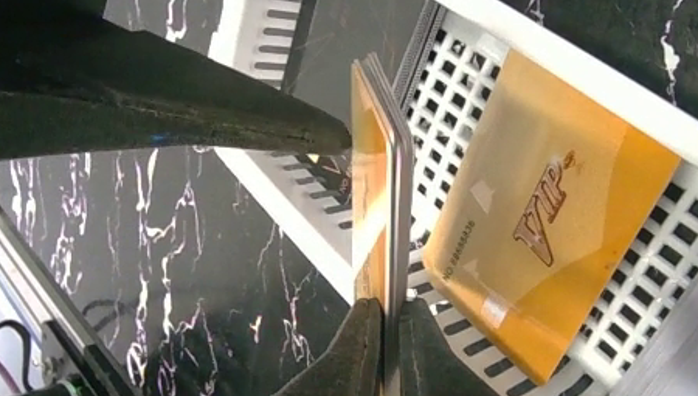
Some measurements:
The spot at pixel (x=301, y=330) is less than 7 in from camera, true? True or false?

false

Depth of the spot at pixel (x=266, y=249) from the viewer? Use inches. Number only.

13.3

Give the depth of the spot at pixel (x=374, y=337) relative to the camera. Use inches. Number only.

4.5

